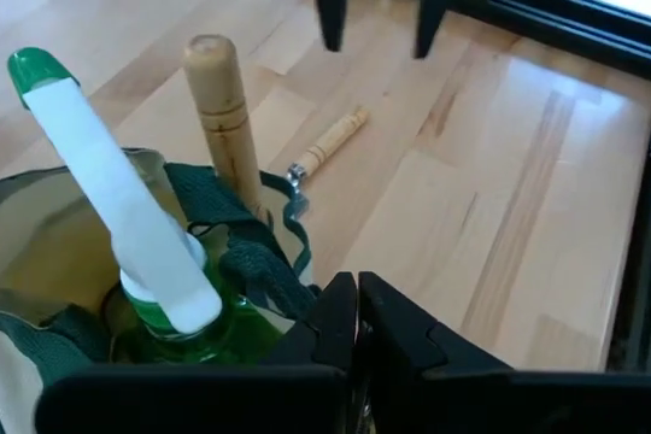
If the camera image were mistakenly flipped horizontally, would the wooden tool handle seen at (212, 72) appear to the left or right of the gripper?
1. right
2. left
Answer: 1. right
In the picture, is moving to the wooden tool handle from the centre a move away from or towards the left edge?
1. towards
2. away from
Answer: 1. towards
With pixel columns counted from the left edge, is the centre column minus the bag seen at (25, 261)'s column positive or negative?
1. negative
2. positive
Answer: 2. positive
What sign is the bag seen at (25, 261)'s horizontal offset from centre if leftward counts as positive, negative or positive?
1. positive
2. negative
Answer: 1. positive
